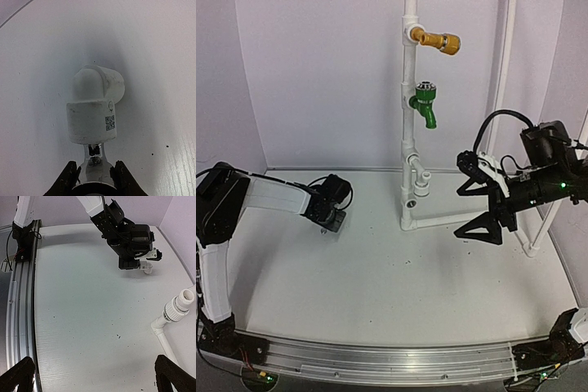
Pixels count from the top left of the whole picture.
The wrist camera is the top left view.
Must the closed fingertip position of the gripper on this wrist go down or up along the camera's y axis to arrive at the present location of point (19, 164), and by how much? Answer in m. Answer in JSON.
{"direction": "down", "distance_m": 0.049}

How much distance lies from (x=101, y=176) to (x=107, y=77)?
6.3cm

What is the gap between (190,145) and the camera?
3.96 inches

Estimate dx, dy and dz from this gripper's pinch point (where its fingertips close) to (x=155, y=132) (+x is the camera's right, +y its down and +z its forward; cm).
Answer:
(5.1, -1.9, 2.0)

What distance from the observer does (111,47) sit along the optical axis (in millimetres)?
143

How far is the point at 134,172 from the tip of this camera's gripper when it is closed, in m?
0.045

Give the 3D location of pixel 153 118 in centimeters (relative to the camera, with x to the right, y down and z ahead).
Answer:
(4.9, 1.9, 11.8)

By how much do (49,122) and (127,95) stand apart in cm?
9.4

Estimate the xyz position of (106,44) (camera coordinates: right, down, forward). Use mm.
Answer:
(10, -59, 146)

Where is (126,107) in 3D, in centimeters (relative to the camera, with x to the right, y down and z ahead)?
(2.6, 0.9, 12.8)

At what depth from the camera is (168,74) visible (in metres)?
0.118

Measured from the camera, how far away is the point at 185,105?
10.8cm

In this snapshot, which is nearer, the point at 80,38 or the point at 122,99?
the point at 122,99

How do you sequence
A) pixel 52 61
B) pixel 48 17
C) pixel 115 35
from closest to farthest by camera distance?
1. pixel 115 35
2. pixel 52 61
3. pixel 48 17

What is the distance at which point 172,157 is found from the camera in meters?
0.105

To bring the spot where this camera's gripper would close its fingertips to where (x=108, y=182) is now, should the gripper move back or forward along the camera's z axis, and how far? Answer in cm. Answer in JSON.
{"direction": "back", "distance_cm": 3.3}

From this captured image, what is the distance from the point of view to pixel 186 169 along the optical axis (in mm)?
98

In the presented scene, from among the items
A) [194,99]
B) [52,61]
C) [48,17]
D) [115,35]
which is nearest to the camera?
[194,99]

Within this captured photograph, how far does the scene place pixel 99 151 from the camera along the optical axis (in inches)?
3.33

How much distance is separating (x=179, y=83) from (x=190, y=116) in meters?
0.032

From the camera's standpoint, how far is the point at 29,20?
0.214 meters

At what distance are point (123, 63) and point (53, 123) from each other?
0.335 ft

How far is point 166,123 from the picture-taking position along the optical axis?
11.2 centimetres

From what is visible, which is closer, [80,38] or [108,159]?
[108,159]

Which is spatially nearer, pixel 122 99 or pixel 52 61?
pixel 122 99

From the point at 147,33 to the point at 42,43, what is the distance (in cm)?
14.5

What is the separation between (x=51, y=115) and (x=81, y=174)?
10.1 centimetres
